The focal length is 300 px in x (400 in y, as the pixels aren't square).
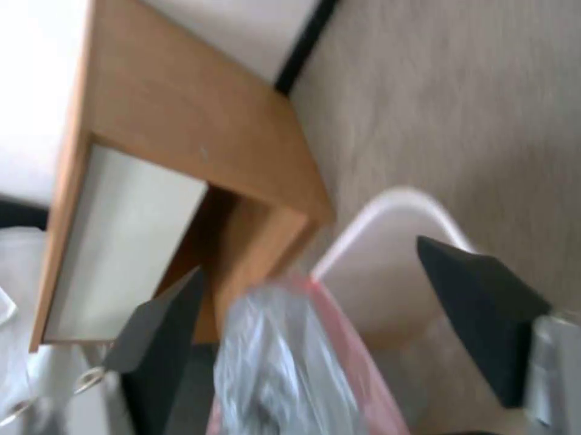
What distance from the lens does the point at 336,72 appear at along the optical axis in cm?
64.7

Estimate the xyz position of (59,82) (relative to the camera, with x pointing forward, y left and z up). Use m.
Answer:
(0.580, 0.455, 0.200)

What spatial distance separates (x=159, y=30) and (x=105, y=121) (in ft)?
0.814

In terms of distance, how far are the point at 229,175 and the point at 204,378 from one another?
1.558 feet

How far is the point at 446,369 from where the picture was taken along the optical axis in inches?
16.45

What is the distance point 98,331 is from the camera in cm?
54.9

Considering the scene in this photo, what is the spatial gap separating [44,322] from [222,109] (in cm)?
38.2

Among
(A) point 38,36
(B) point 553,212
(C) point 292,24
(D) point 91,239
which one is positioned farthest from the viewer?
(C) point 292,24

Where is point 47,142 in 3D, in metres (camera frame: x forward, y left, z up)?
(0.642, 0.532, 0.123)

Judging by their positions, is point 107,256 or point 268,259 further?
point 268,259

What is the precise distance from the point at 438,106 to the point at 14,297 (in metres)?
0.834

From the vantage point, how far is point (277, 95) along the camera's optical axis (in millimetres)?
729

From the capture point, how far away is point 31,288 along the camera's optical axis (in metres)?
0.615

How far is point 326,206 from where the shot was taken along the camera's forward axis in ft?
1.938

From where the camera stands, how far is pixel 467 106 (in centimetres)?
43.9

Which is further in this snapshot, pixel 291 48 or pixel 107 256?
pixel 291 48

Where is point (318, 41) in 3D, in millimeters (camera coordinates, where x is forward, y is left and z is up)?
(695, -66, 312)

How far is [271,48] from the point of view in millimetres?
679

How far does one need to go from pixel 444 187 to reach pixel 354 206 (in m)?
0.164

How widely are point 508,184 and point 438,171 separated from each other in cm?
9.3

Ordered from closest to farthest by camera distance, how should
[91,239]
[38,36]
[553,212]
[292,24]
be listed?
[553,212] < [91,239] < [38,36] < [292,24]

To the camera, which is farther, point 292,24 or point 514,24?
point 292,24

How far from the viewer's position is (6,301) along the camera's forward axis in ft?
1.869
